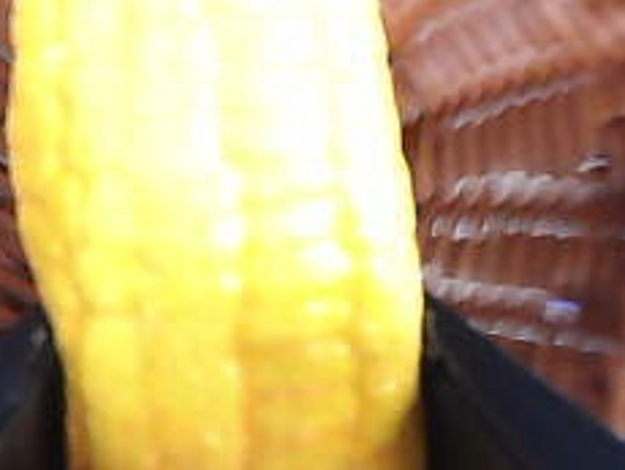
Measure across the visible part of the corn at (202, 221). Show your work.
True size ≈ 3.5 cm
Edges: (22, 243), (413, 197)
Size in pixels = √((413 - 22)² + (243 - 197)²) = 394 px
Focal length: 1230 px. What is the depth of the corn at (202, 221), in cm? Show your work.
Distance from the camera = focal length × true size / size in pixels = 1230 × 3.5 / 394 = 10.9 cm
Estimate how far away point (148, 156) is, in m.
0.10
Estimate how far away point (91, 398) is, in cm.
10.4
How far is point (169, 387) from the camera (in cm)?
10.2
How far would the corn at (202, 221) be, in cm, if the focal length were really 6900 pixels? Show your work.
Distance from the camera = focal length × true size / size in pixels = 6900 × 3.5 / 394 = 61.3 cm
